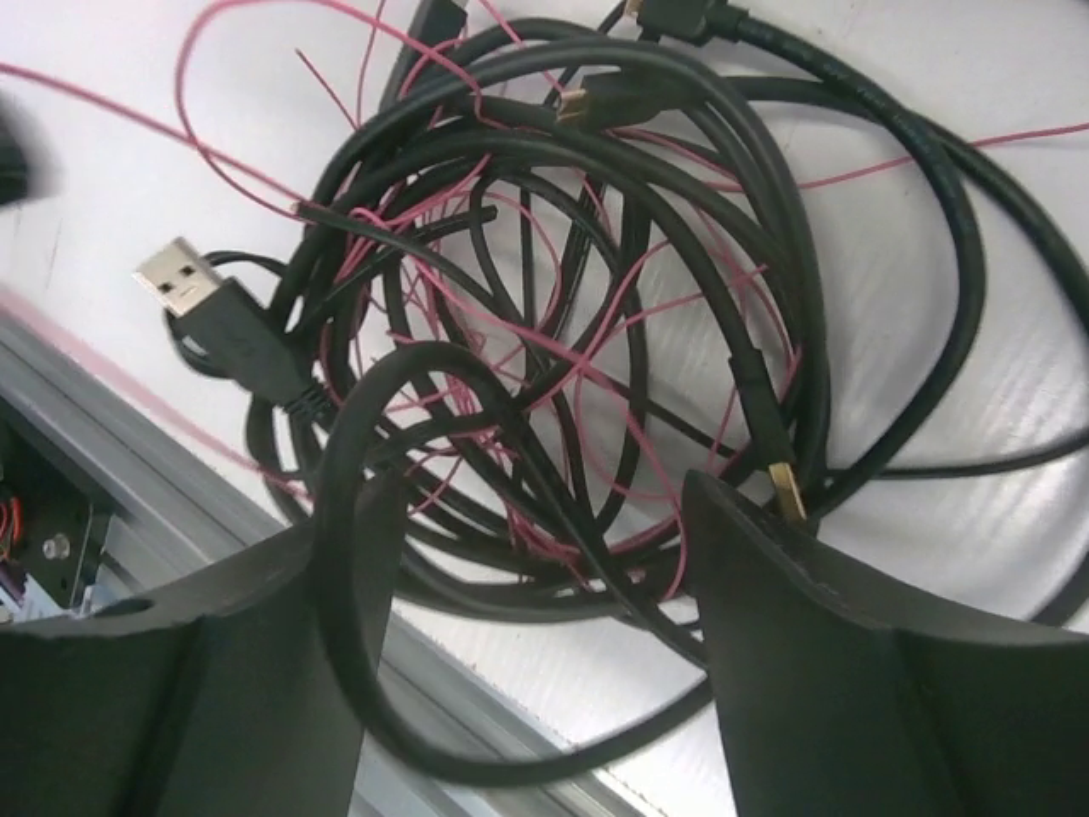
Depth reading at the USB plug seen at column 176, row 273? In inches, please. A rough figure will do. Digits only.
6
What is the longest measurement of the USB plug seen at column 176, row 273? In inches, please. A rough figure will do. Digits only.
2
